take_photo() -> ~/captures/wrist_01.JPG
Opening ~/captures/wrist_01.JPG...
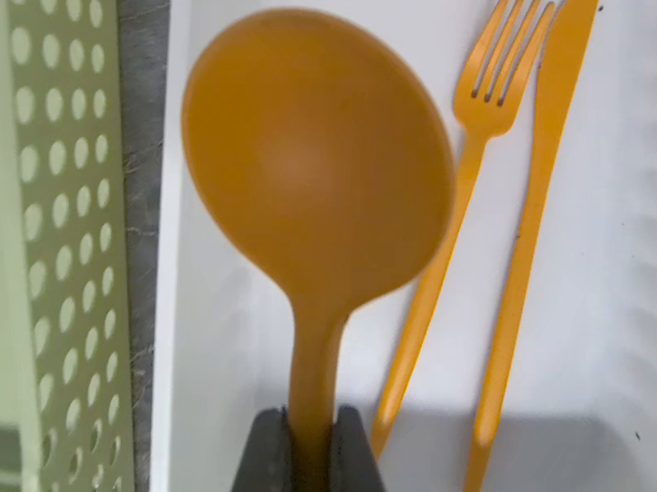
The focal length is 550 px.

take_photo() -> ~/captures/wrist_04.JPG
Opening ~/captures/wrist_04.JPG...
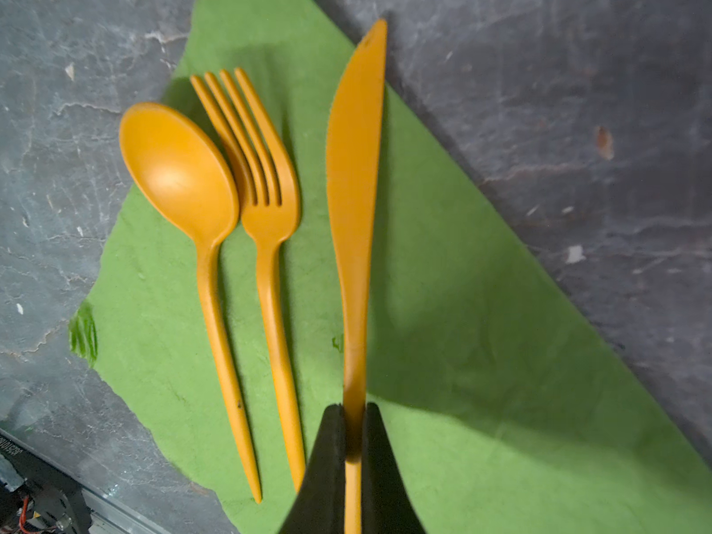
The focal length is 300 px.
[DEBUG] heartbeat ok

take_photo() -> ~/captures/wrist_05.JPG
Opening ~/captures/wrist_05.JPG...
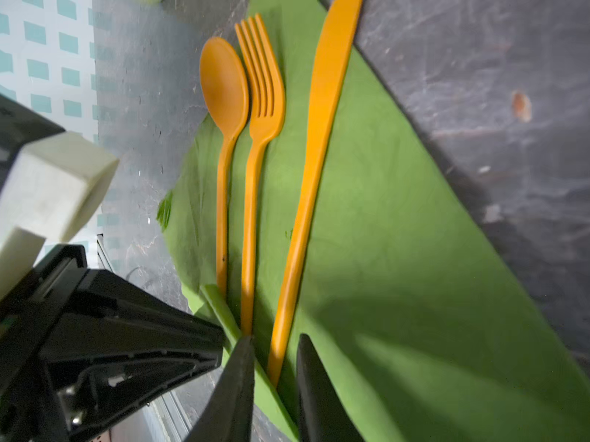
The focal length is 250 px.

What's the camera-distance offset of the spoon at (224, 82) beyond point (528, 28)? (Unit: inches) Approx. 2.5 inches.
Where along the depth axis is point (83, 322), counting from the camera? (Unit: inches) Approx. 4.2 inches.
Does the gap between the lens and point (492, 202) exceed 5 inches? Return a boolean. False
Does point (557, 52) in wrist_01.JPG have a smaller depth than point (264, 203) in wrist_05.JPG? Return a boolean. False
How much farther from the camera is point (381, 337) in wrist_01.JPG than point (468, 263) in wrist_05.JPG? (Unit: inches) 5.8 inches.
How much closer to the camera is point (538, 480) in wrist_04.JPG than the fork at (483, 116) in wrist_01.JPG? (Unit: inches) 3.9 inches.
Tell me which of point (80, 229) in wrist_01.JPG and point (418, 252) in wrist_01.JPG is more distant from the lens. Point (80, 229) in wrist_01.JPG.
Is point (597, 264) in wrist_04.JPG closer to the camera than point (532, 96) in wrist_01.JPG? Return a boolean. True
